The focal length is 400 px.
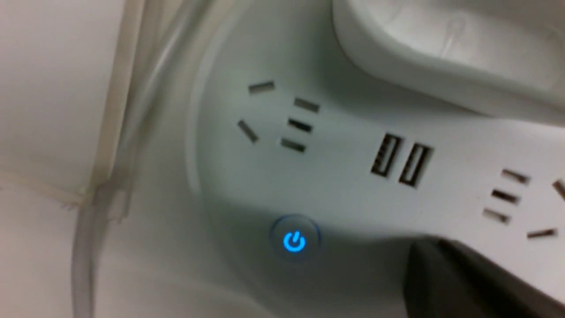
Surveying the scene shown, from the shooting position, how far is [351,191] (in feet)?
0.395

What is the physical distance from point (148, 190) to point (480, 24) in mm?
128

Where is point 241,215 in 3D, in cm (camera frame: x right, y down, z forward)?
(-1.5, 1.5, 12.6)

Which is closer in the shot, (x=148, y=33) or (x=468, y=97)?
(x=468, y=97)

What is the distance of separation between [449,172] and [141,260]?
0.403ft

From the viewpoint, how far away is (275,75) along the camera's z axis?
0.116m

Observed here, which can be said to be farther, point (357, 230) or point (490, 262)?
point (357, 230)

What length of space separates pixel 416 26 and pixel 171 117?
9.1cm

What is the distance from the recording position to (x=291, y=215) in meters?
0.123

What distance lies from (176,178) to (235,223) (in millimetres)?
41

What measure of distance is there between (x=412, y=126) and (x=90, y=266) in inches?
5.45

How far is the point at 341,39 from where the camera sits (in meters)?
0.110

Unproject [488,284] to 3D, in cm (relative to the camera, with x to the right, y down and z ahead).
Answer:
(4.2, 2.5, 8.5)

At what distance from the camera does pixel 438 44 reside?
0.114 meters

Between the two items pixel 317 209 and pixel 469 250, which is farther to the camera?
pixel 317 209

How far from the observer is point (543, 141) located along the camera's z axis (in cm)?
11.3

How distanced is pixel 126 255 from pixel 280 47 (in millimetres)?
108

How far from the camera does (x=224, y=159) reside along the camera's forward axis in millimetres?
123

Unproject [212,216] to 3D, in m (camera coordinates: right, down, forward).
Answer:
(-0.025, 0.016, 0.128)

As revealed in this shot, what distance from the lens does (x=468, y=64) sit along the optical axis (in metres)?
0.114

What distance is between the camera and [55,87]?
0.377 feet
